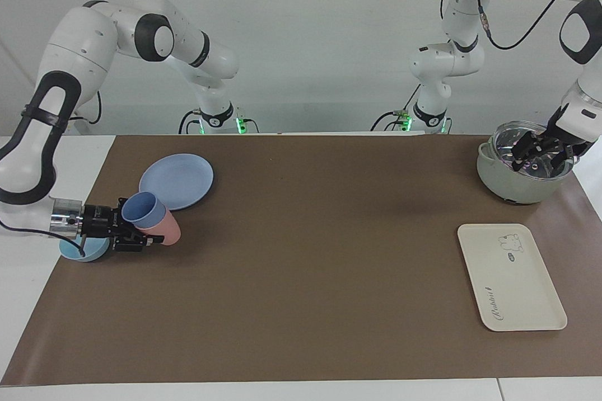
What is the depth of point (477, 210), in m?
1.067
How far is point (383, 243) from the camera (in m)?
0.996
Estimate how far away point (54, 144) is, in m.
0.636
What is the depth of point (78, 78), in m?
0.679
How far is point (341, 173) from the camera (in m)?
1.146
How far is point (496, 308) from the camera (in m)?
0.881
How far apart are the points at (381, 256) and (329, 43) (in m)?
1.119
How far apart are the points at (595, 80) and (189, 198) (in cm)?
101.4
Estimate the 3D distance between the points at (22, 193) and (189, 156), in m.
0.565
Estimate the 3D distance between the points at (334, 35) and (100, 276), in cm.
134.2
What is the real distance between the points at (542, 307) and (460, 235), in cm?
26.8
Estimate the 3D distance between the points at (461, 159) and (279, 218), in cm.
65.4
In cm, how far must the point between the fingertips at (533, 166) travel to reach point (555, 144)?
9.3
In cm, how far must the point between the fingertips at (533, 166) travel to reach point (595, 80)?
24.0
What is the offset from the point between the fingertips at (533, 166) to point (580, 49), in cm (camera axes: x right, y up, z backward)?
-4.6, 16.8, 20.0
